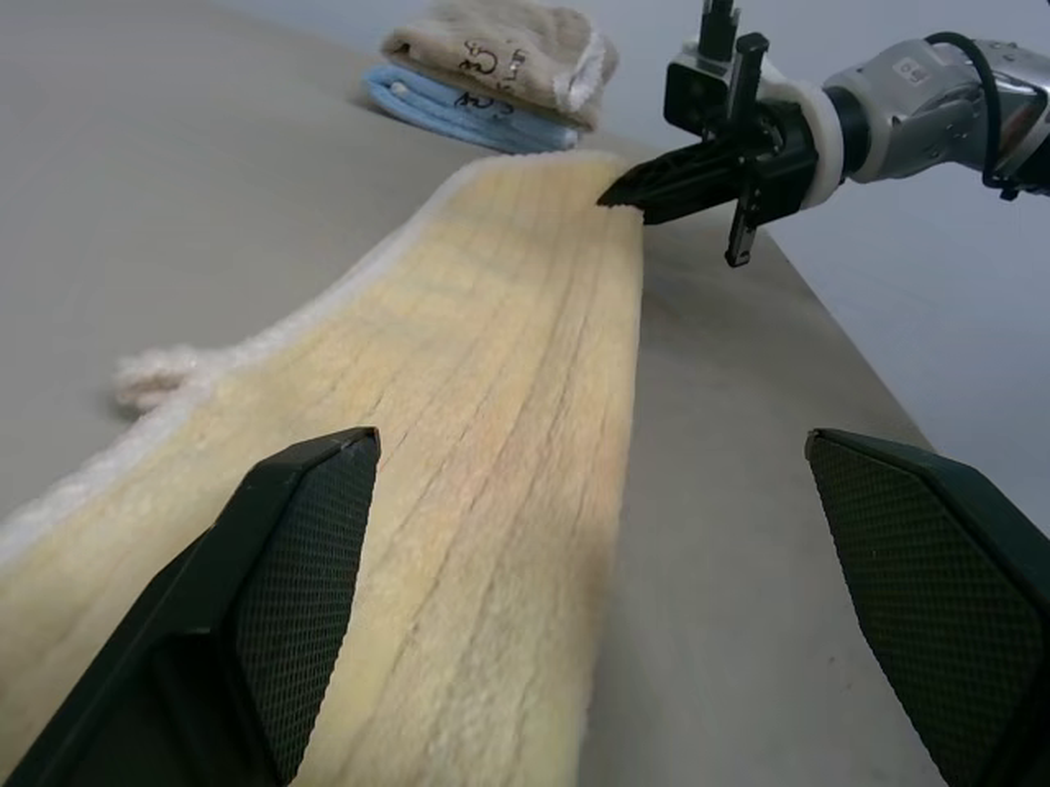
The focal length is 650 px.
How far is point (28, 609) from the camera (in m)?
0.10
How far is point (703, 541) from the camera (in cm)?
17.8
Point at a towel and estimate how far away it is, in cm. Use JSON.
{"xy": [486, 122], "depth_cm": 45.3}
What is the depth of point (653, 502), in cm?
18.4
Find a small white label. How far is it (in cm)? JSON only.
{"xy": [909, 69], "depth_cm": 30.4}
